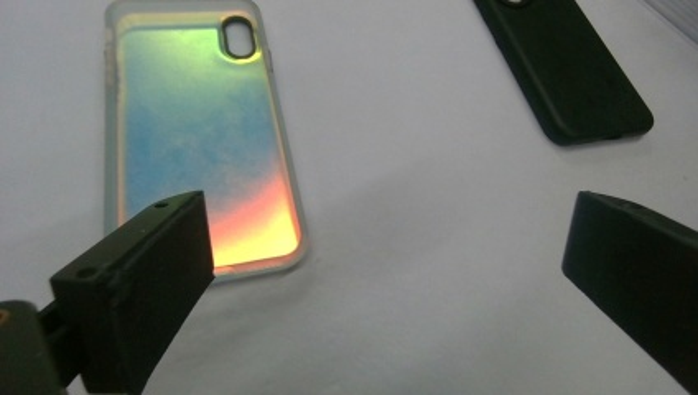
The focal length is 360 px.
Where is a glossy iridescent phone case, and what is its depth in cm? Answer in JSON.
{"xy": [196, 137], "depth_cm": 16.4}
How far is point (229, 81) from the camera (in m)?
0.180
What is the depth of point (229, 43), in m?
0.190
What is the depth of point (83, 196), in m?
0.143
